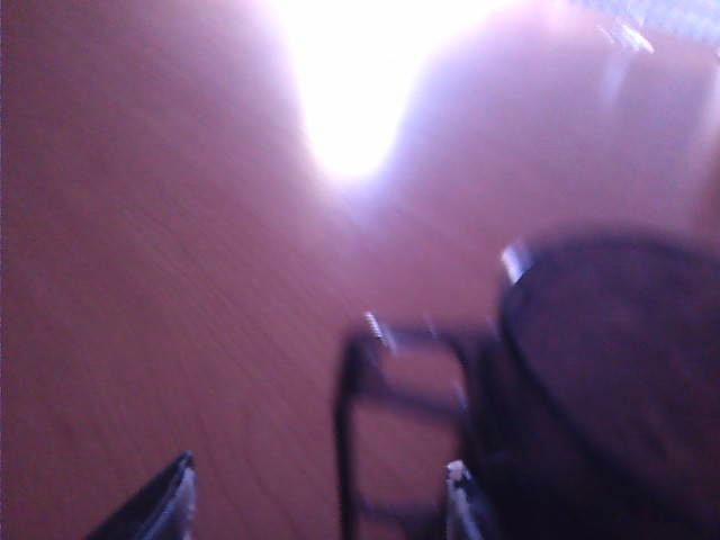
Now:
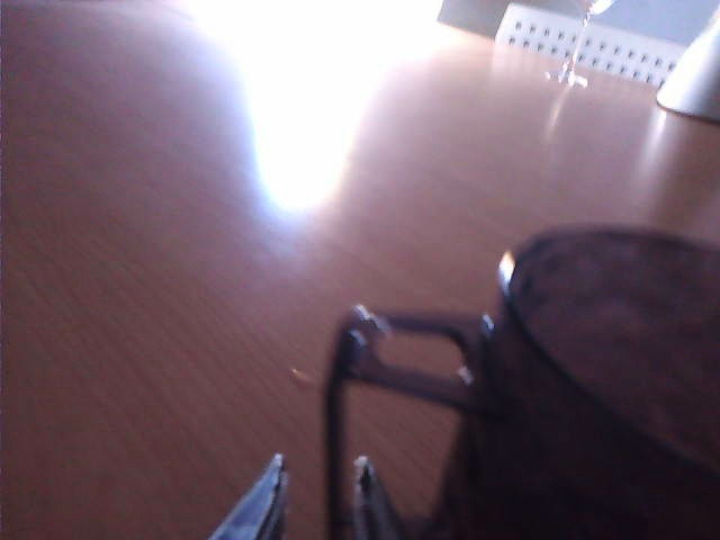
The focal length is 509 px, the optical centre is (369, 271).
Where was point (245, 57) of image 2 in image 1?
[301, 19]
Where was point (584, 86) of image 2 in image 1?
[650, 51]
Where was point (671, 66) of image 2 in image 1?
out of view
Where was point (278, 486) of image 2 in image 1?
on the gripper
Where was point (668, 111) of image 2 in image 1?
out of view
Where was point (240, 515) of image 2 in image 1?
on the gripper
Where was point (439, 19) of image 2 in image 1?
out of view
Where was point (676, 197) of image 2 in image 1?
out of view
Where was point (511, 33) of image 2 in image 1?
out of view
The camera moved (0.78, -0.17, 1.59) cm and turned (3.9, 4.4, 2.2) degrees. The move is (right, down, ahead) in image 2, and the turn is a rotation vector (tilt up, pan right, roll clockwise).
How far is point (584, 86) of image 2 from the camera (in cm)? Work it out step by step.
In image 1: (650, 51)
Lens distortion: small
Corrected for the turn = (650, 51) rotated by (-3.9, -4.4, -2.2) degrees = (587, 89)
Parallax in x = 587 − 584 = 3 px, too small to triangulate
Estimated depth ≈ 84.7 cm
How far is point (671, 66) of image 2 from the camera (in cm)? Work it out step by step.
In image 1: out of view, so can't triangulate
Estimated depth ≈ 107.8 cm
